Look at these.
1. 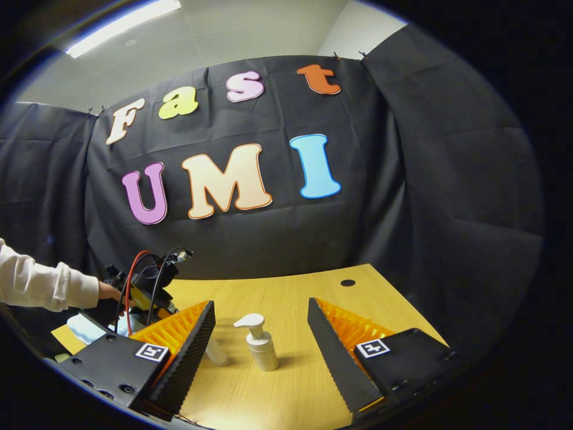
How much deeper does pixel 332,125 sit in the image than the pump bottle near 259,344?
approx. 557 mm
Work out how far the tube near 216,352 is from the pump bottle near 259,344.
approx. 140 mm
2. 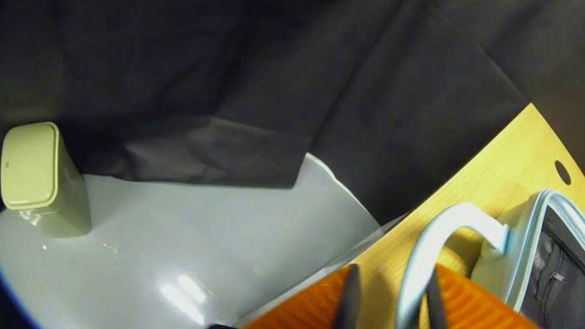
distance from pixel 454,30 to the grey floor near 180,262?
approx. 925 mm
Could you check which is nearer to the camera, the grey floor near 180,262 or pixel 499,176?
pixel 499,176
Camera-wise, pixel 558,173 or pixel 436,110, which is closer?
pixel 558,173
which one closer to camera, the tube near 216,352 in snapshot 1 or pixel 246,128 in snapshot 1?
the tube near 216,352 in snapshot 1
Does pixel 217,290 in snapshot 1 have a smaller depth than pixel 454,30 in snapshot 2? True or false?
false
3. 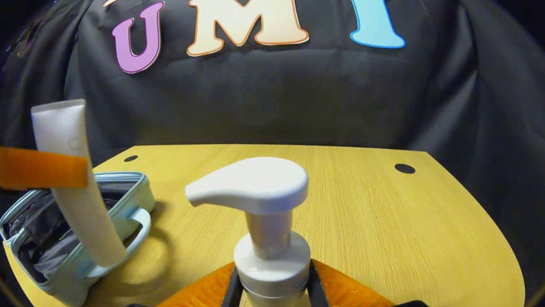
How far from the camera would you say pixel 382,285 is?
approx. 181 mm
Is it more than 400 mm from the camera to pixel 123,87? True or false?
true
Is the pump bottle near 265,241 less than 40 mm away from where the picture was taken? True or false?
false
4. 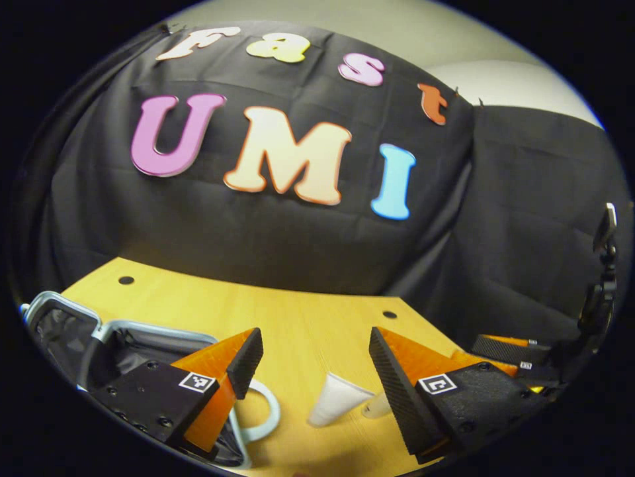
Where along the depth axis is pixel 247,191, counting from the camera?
approx. 565 mm
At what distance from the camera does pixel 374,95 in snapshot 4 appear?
approx. 572 mm
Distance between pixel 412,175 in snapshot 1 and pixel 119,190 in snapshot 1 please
approx. 1569 mm
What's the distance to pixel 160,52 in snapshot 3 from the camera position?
approx. 590 mm
